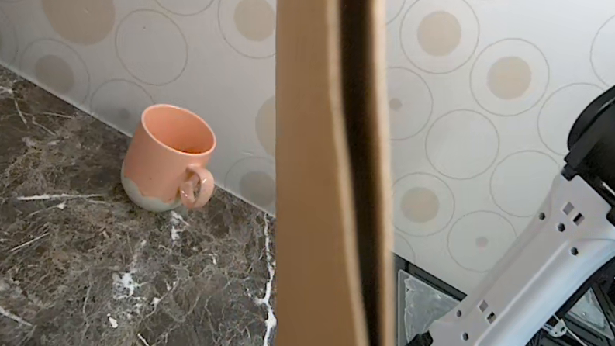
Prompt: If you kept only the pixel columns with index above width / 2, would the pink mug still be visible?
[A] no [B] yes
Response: [A]

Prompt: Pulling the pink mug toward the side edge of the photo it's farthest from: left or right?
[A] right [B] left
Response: [A]

